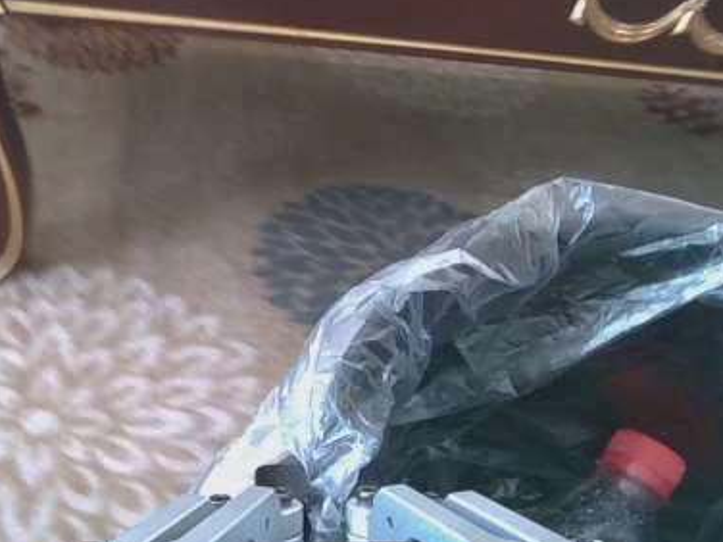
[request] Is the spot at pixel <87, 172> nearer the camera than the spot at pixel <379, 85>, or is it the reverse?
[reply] spot at pixel <87, 172>
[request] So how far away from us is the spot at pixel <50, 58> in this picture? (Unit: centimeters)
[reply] 121.6
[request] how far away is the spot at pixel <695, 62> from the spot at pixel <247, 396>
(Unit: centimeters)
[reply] 55.7
